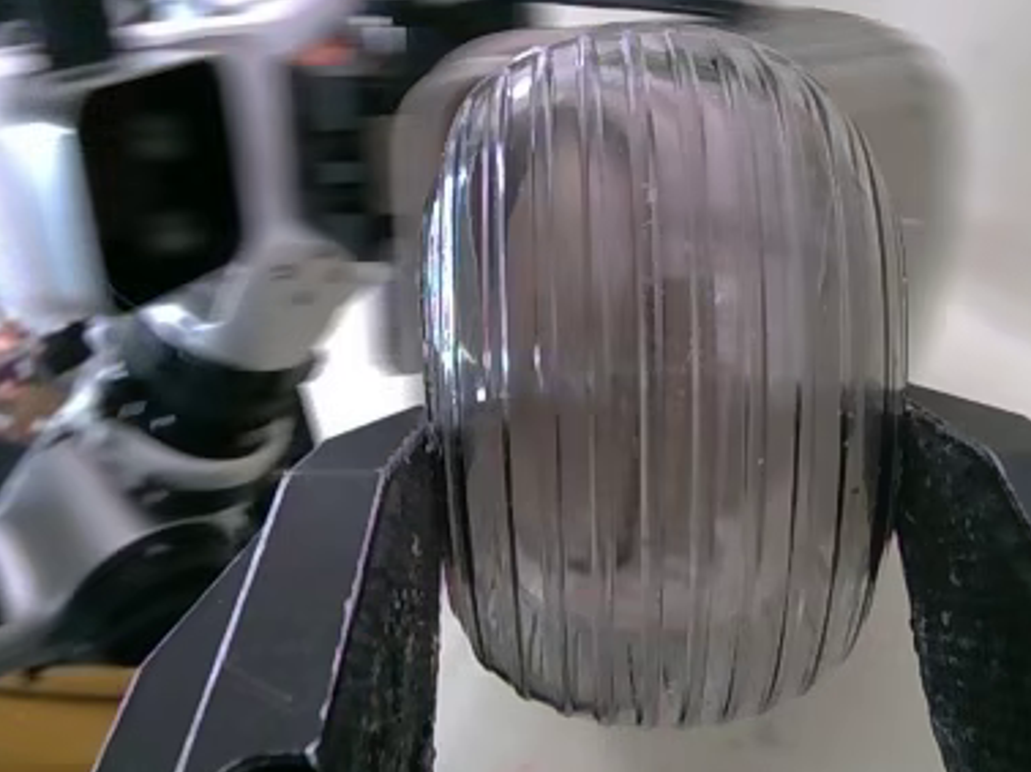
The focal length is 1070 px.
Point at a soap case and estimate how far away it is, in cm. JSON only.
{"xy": [664, 372], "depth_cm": 8.4}
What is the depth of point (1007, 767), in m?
0.07
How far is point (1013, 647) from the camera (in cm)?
6.9
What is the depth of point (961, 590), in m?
0.08
